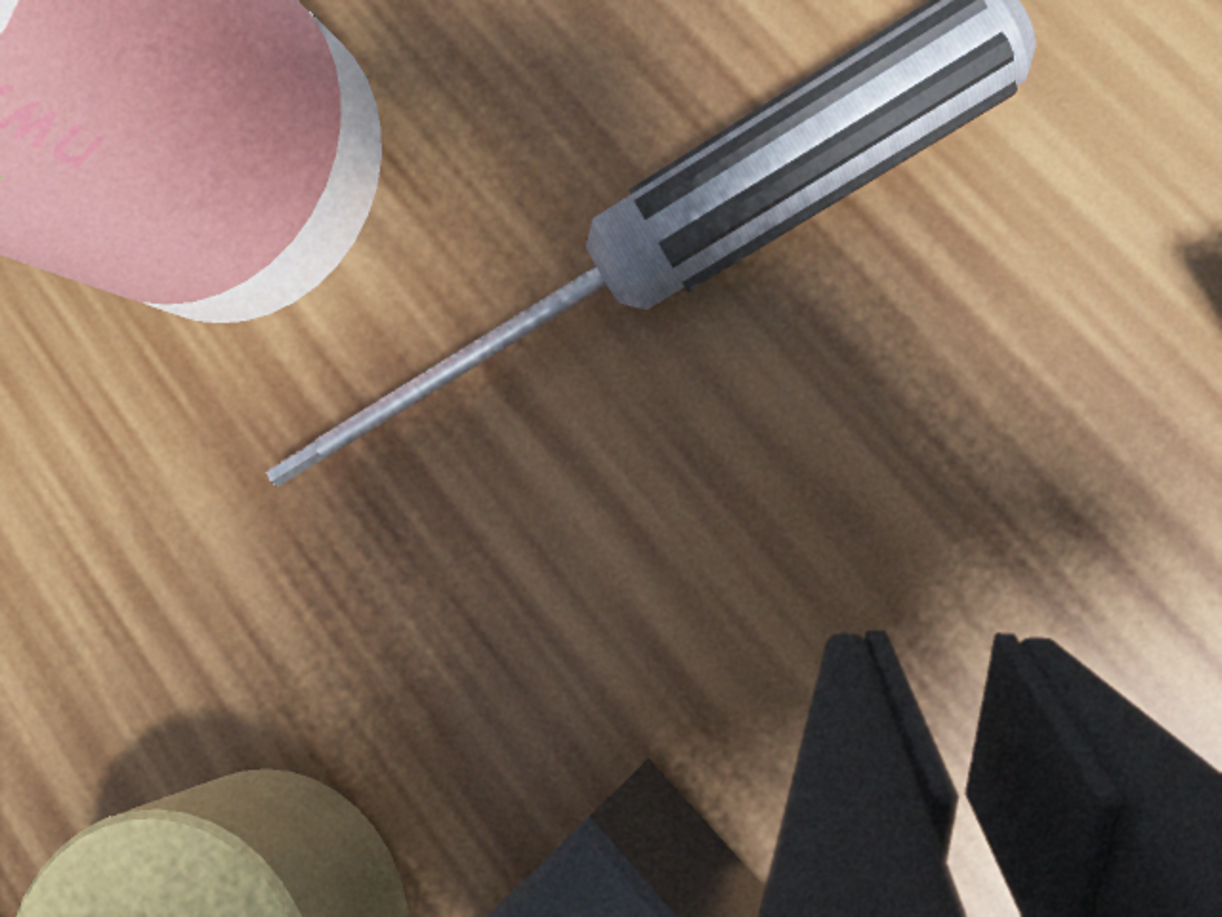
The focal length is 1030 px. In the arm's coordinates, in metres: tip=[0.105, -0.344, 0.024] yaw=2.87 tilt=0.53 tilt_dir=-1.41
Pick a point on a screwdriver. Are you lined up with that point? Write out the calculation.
Screwdriver: at (764, 176)
Spot straight below the gripper: (895, 636)
Gap right in the image ~ -0.019 m
Gap up in the image ~ 0.067 m
Image right, in the arm's axes = (cos(yaw), sin(yaw)) = (cos(2.87), sin(2.87)) = (-0.963, 0.268)
Image up, in the arm's axes = (-sin(yaw), cos(yaw)) = (-0.268, -0.963)
Move = gap right * image right + gap up * image up = -0.019 * (-0.963, 0.268) + 0.067 * (-0.268, -0.963) = (0.000, -0.070) m
Goal = tip + move = (0.105, -0.344) + (0.000, -0.070) = (0.105, -0.414) m
Length of the move = sqrt(0.000**2 + (-0.070)**2) = 0.070 m
Lined up (within 0.02 m)? 0.070 >= 0.02, so no
